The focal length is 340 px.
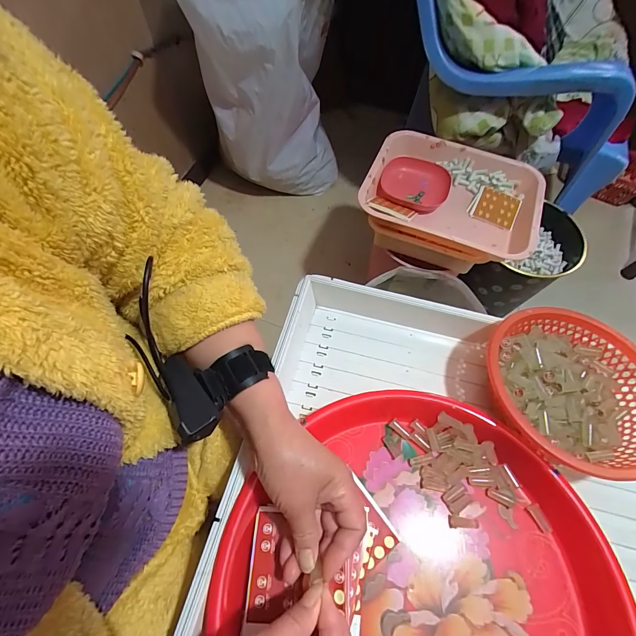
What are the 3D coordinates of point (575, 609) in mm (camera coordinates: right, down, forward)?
(225, 255, 294)

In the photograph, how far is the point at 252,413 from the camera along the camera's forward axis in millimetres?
276

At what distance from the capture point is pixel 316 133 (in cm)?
109.6

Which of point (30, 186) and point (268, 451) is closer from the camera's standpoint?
point (30, 186)

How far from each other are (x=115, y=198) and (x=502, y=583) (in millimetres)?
438

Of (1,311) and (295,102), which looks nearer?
(1,311)

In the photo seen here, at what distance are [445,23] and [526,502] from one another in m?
0.77

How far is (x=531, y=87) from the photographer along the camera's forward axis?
2.097ft

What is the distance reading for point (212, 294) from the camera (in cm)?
29.2

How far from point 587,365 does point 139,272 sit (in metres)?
0.47

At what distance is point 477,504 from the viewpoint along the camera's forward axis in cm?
33.2

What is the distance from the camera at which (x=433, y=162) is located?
2.398 feet

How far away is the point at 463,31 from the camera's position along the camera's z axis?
0.60m

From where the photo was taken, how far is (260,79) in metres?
0.77

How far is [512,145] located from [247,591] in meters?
0.91

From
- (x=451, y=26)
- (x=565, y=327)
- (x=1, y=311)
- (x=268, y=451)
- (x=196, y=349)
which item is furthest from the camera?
(x=451, y=26)

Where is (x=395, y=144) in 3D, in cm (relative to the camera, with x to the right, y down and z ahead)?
(16.7, -37.4, 72.5)

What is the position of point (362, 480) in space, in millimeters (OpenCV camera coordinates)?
(45, 165, 342)

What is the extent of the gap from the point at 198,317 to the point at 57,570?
0.18 meters

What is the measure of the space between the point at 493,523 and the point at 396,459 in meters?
0.10

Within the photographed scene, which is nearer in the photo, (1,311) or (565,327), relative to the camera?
(1,311)

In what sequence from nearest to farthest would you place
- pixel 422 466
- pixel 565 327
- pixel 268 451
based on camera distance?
pixel 268 451 → pixel 422 466 → pixel 565 327

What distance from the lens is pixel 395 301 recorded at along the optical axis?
433 millimetres
